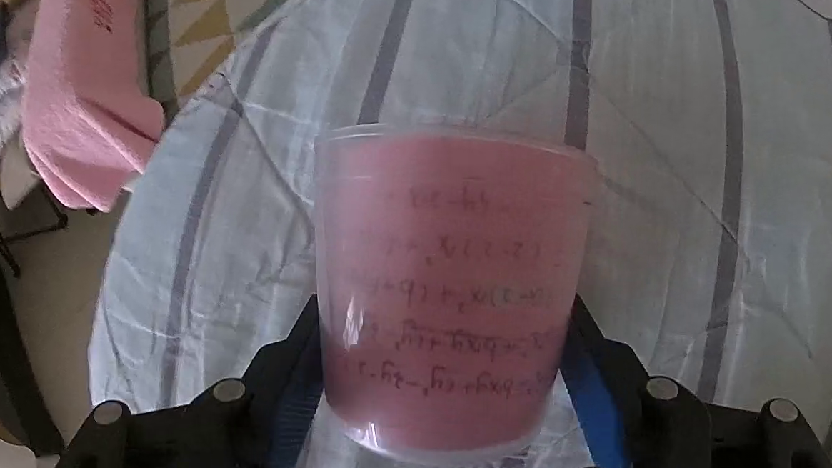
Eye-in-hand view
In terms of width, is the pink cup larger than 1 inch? Yep.
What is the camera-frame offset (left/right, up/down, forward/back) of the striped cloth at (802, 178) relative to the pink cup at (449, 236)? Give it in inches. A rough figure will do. 5 inches to the right / 0 inches up / 2 inches forward.
